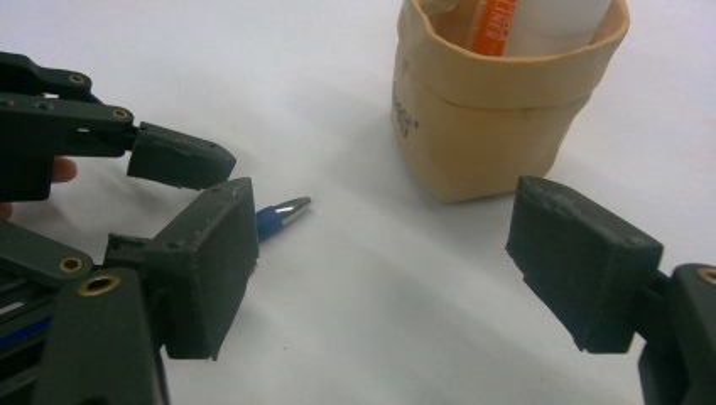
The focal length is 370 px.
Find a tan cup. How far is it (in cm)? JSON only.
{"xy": [485, 110], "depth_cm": 11.6}
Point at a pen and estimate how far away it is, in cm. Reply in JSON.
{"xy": [274, 216], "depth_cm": 15.7}
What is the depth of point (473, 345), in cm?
13.2
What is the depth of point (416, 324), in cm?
13.7
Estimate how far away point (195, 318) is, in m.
0.070
